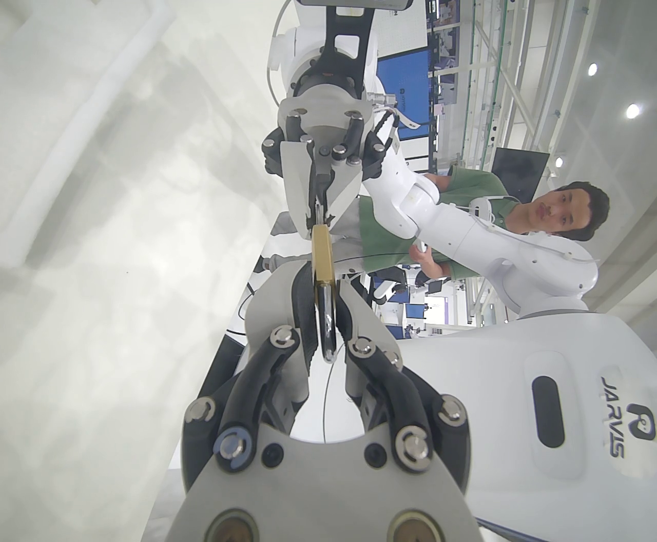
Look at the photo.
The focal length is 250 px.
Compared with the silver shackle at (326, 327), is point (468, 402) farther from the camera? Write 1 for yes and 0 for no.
1
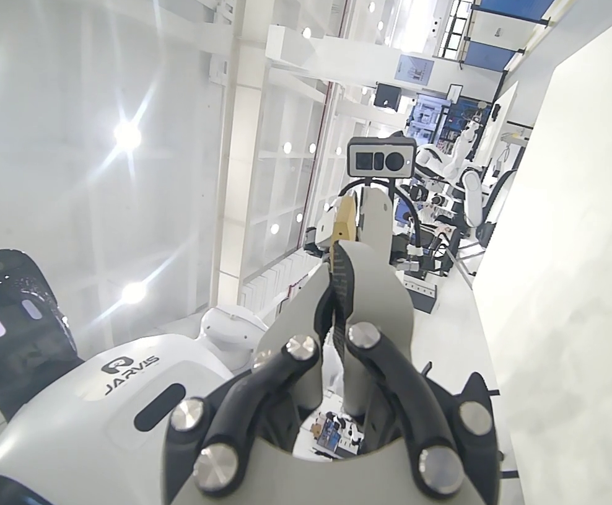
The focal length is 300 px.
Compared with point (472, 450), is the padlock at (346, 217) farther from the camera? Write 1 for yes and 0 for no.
1
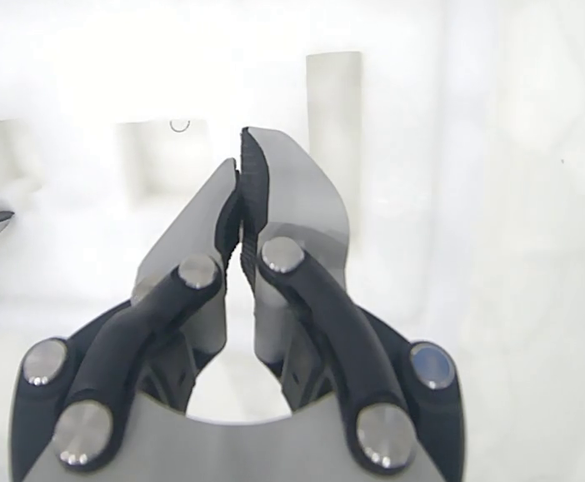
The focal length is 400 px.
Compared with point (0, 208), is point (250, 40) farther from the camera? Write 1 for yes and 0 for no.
0
